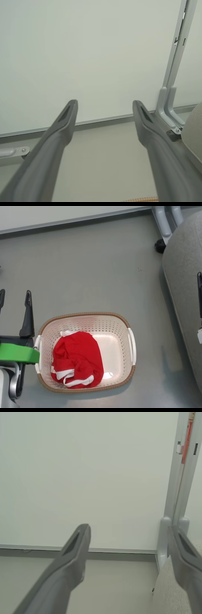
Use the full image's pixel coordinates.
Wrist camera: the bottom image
The range from the camera to the spot at pixel (88, 474) is 25.8 inches.
The distance between the lens and the spot at pixel (168, 469) is 24.3 inches.
distance from the spot at pixel (127, 604) to the spot at pixel (83, 512) is roughly 13.9 inches
